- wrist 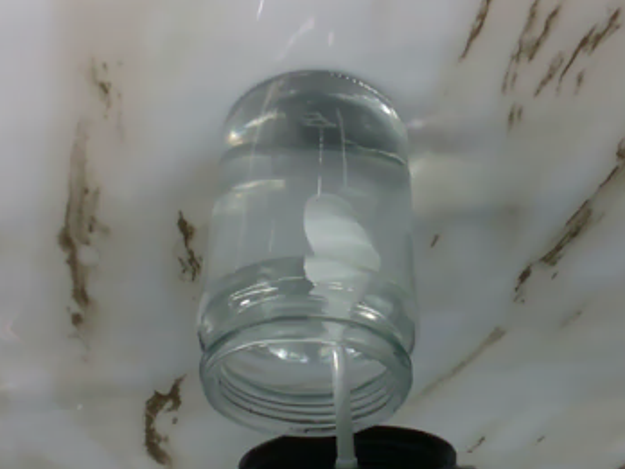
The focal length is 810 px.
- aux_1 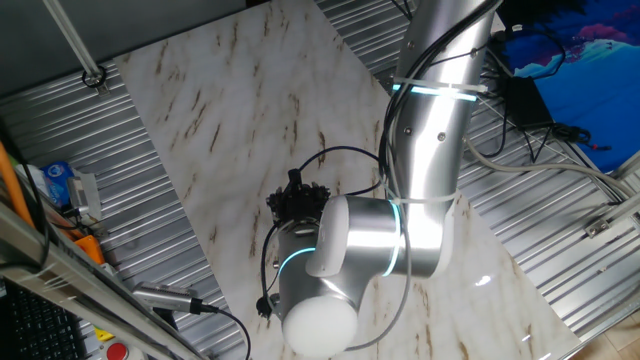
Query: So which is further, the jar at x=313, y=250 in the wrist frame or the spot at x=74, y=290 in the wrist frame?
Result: the spot at x=74, y=290 in the wrist frame
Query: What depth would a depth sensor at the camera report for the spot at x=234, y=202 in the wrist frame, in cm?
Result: around 24.7 centimeters
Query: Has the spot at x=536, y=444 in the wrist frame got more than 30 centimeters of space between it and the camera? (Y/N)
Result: Y
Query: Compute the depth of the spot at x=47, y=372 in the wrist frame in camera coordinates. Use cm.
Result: around 42.0 centimeters
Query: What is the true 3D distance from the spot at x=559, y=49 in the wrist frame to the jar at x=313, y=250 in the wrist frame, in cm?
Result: around 10.7 centimeters
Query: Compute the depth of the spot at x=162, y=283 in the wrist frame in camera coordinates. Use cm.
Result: around 35.8 centimeters
